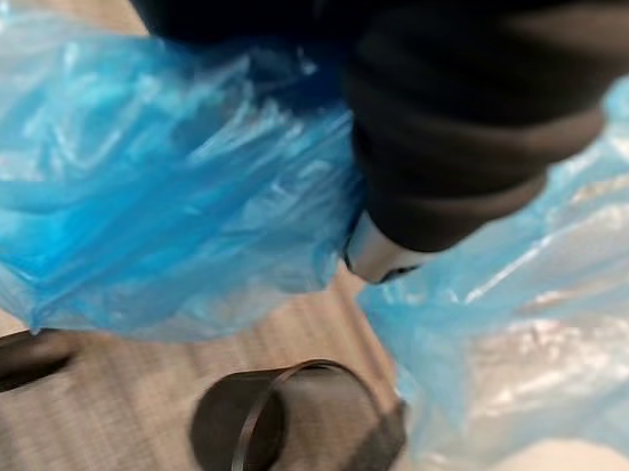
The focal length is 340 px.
- What's the camera depth reading for point <327, 339>?
A) 98 in B) 32 in C) 19 in D) 56 in
- B
- Camera distance of point <55, 399>?
A) 33 in B) 11 in C) 19 in
- C
- Need depth of point <123, 436> from the camera.
A) 20 in B) 12 in
- A
- does the camera sit more than 2 in from point <269, 119>
A) Yes B) No
- A
- I want the one farther from the camera, point <137, 394> or point <282, 265>.
A) point <137, 394> B) point <282, 265>
- A
- Would you say point <80, 359> lies more than 30 in from where the camera is?
A) Yes B) No
- B
- How far is point <137, 394> located from point <80, 359>?
A) 4 in B) 7 in
- A
